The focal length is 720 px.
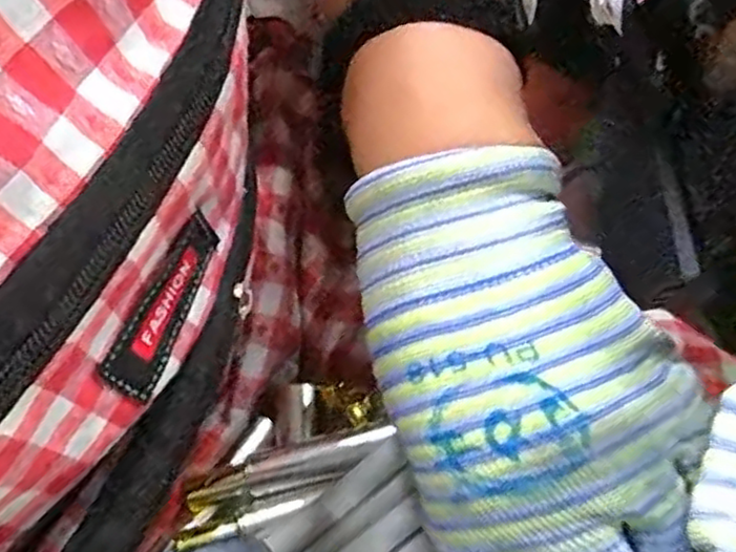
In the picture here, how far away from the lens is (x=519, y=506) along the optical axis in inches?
6.60

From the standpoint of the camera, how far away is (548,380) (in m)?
0.173

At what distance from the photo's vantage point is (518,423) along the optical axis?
16.9 centimetres

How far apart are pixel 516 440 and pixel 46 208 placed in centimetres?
11.4

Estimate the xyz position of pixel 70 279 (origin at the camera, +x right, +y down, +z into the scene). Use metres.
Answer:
(-0.064, 0.001, 0.159)

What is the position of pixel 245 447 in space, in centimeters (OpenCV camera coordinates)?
(-4.5, 6.4, 26.9)

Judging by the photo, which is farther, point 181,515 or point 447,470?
point 181,515

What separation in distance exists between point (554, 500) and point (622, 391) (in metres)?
0.031

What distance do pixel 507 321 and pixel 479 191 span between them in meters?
0.037

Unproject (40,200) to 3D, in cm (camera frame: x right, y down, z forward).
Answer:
(-6.5, -1.5, 14.5)

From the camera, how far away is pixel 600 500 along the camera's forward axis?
0.547 ft

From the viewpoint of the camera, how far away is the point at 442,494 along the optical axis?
175 millimetres

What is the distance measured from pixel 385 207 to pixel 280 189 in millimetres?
82

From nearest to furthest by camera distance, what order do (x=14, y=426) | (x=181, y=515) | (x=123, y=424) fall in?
1. (x=14, y=426)
2. (x=123, y=424)
3. (x=181, y=515)

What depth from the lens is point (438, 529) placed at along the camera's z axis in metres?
0.179

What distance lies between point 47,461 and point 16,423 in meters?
0.020

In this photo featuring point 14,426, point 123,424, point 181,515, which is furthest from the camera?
point 181,515

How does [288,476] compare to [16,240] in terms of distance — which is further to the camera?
[288,476]

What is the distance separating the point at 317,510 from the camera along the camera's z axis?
23.5 centimetres

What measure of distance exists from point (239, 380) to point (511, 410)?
113 millimetres

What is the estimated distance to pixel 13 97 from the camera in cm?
13.9

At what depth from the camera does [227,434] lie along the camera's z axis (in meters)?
0.250

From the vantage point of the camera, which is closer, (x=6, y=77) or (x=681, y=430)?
(x=6, y=77)
